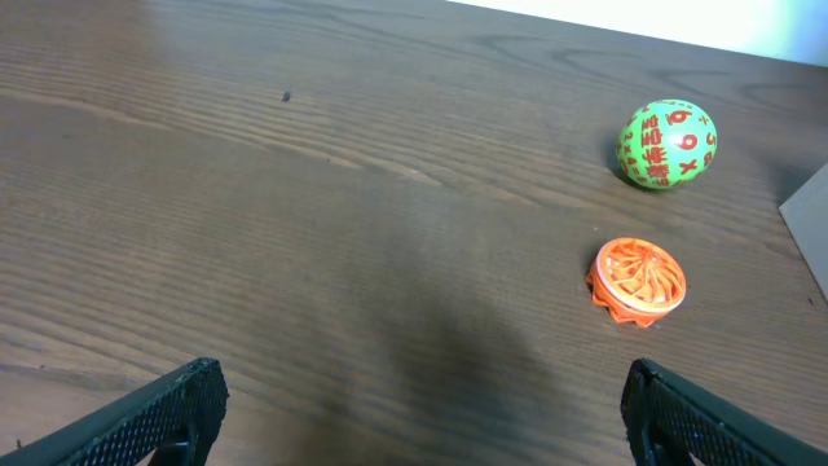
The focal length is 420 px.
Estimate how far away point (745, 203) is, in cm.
33.2
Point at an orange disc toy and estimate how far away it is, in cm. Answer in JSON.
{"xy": [637, 280], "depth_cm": 24.2}
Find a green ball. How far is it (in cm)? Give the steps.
Position in the image: (665, 148)
Endpoints: (635, 112), (696, 173)
Size in pixels = sqrt((696 - 635)**2 + (173 - 112)**2) = 86 px
Real size ~ 6.1 cm
Distance = focal length * real size / size in pixels = 420 * 6.1 / 86 = 29.8 cm
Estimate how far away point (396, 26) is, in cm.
48.3
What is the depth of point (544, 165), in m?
0.342
